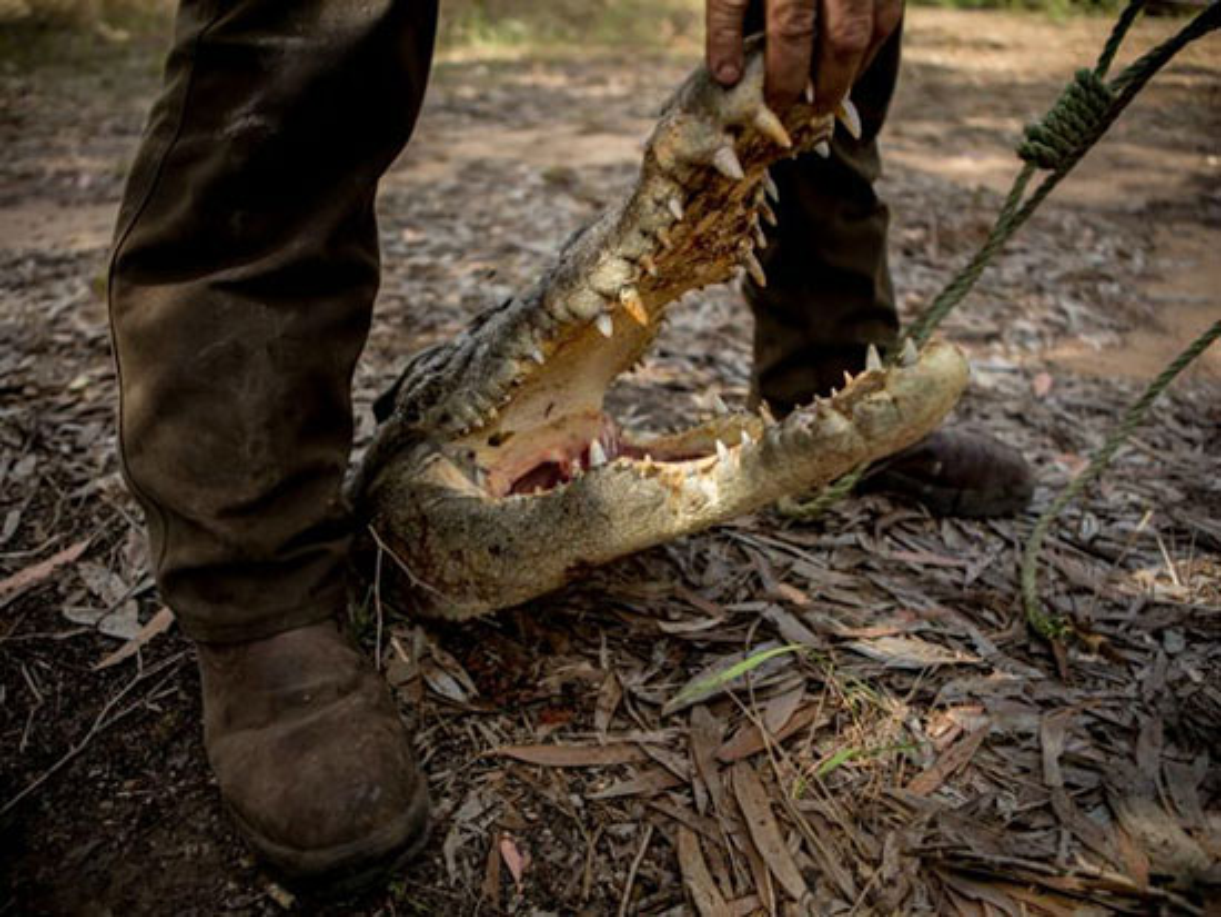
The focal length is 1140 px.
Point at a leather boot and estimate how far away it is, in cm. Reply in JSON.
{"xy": [311, 756], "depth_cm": 72.7}
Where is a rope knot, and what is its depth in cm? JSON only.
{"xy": [1068, 123], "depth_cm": 82.2}
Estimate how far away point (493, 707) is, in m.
0.829
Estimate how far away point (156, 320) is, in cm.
73.0
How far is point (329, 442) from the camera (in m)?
0.790
